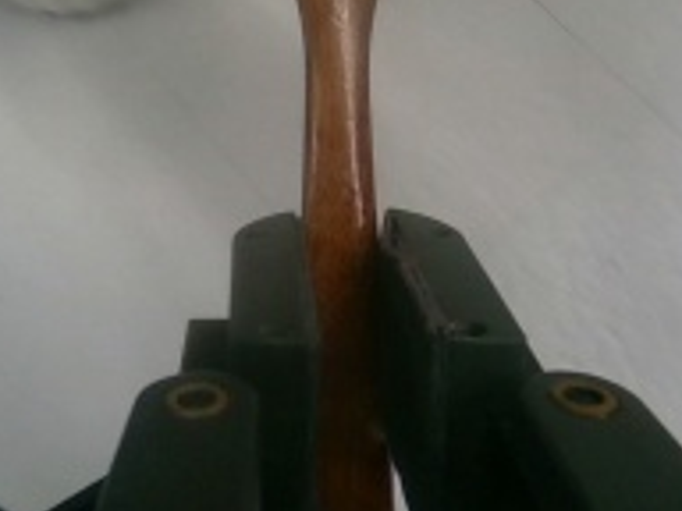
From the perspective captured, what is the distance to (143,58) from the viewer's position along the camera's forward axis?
0.211 m

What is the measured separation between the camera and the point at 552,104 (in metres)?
0.206

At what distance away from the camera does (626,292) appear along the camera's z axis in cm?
19.5

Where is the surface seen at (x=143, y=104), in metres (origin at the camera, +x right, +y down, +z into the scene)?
(-0.055, -0.042, 0.208)

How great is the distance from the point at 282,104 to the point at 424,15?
46mm

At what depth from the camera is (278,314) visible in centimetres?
7.7

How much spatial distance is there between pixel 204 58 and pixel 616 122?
0.363 feet

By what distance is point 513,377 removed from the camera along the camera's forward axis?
74 mm

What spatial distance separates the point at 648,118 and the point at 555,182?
0.098ft

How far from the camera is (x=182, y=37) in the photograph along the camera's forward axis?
21.2cm

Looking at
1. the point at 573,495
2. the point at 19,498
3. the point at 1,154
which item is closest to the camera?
the point at 573,495

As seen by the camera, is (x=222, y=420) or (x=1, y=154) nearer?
(x=222, y=420)

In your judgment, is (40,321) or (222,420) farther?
(40,321)

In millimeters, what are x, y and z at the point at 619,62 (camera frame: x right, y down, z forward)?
(73, -51, 209)

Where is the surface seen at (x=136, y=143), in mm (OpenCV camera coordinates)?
(-56, -31, 205)

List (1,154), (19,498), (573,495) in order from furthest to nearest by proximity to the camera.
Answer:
(1,154) > (19,498) > (573,495)

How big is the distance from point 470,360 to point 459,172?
13.5 cm

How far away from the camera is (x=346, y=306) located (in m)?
0.093

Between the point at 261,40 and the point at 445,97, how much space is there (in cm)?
5.3

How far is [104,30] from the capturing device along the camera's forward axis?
0.700 feet

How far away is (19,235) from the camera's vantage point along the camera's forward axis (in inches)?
7.87

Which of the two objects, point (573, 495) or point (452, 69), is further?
point (452, 69)

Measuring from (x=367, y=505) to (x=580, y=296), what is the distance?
12.2 centimetres
